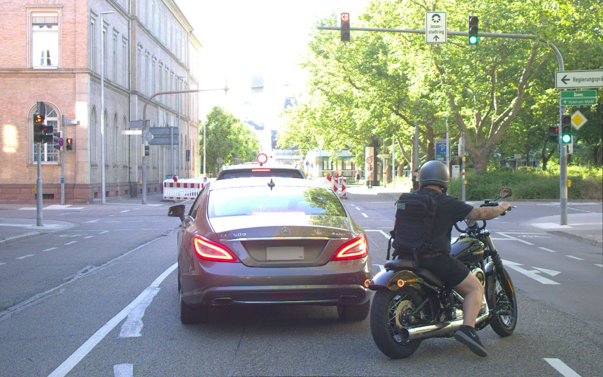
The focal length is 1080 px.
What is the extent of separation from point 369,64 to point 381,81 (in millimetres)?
1500

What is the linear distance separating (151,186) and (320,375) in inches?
2176

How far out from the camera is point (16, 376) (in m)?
8.08

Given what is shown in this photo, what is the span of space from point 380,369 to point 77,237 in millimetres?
17965

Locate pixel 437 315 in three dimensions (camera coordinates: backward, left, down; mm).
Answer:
(-8824, -1127, 1064)

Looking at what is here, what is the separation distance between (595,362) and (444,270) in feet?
4.67

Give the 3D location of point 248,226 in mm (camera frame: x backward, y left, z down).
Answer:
(-9772, 465, 374)

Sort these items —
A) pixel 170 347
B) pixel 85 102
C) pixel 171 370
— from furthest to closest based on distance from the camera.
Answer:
pixel 85 102
pixel 170 347
pixel 171 370

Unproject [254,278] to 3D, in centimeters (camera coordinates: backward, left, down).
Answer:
(-954, 40, 83)

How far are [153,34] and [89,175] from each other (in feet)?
60.0

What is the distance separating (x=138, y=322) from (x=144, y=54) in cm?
5112

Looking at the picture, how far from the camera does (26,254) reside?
20378 millimetres

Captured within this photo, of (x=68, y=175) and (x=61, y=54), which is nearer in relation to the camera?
(x=68, y=175)

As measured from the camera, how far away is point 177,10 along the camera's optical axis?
7602 centimetres

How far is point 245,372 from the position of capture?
8179 mm

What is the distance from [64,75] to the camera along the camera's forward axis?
1902 inches

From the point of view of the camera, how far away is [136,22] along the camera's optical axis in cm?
5959

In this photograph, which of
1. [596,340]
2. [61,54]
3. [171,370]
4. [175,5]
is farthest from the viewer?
[175,5]

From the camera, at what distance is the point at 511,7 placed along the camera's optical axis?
49.4 meters

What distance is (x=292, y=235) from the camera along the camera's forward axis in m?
9.76

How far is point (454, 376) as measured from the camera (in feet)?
26.5

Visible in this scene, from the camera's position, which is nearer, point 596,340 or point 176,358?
point 176,358

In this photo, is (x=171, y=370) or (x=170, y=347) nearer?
(x=171, y=370)
